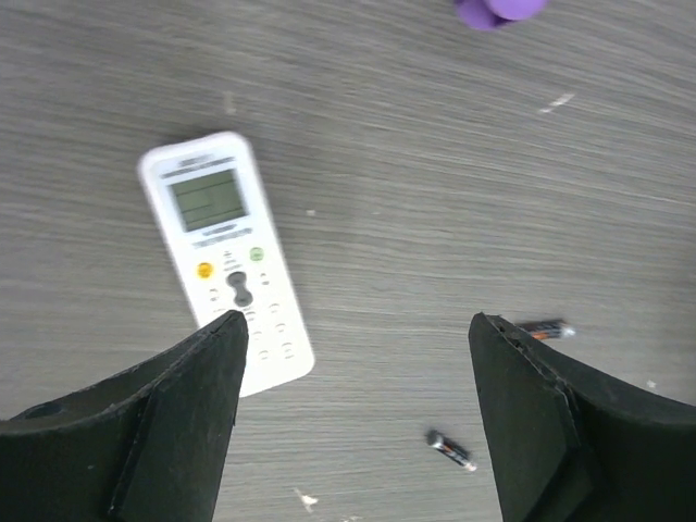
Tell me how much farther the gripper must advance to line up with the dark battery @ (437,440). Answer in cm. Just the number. 2.8
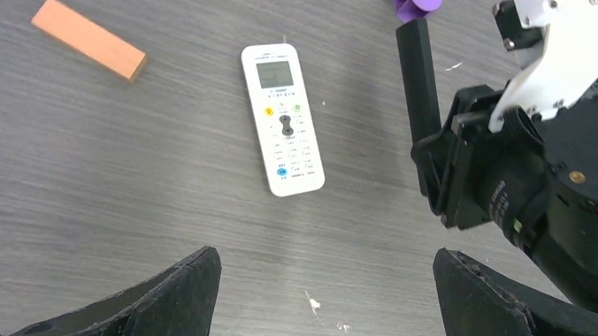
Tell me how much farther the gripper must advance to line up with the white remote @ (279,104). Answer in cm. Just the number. 19.9
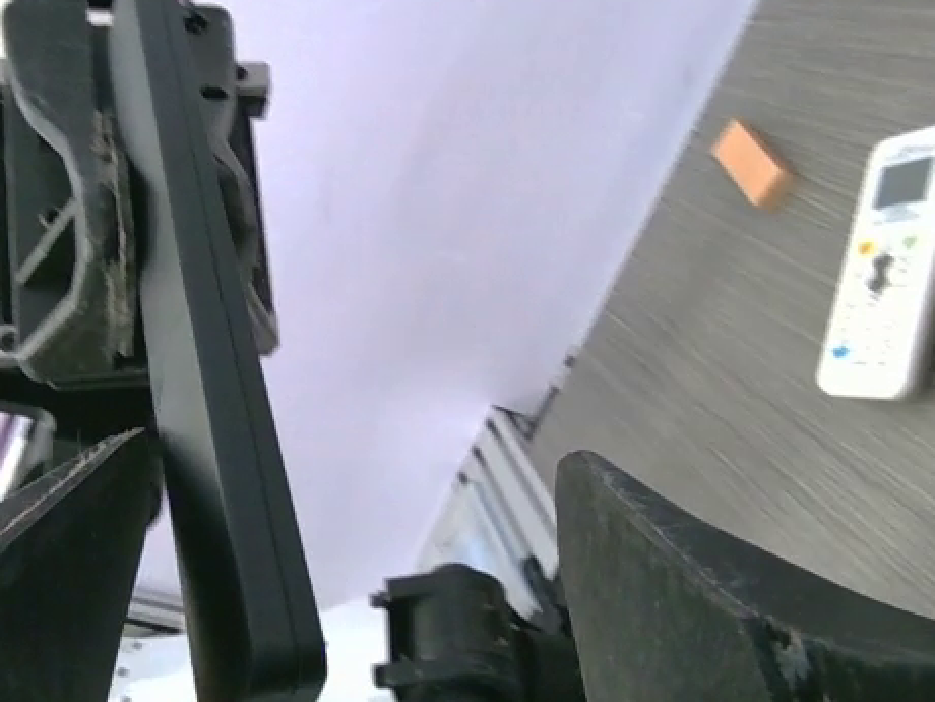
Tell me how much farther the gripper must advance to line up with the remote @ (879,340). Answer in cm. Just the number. 18.1
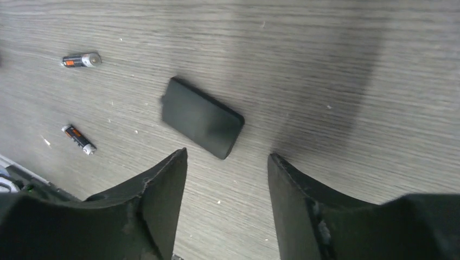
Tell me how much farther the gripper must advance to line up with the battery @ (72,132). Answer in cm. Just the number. 7.6
